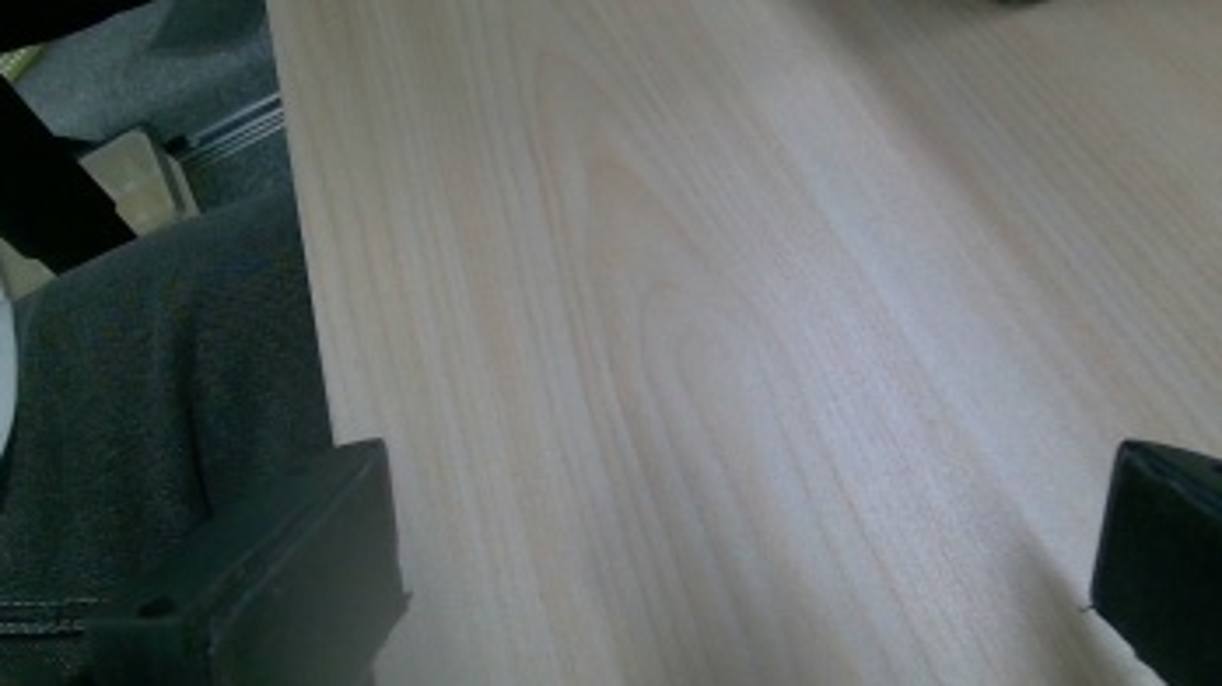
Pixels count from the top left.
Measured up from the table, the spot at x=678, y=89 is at 0 centimeters.
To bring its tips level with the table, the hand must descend 2 centimeters.
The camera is 12 centimeters above the table.
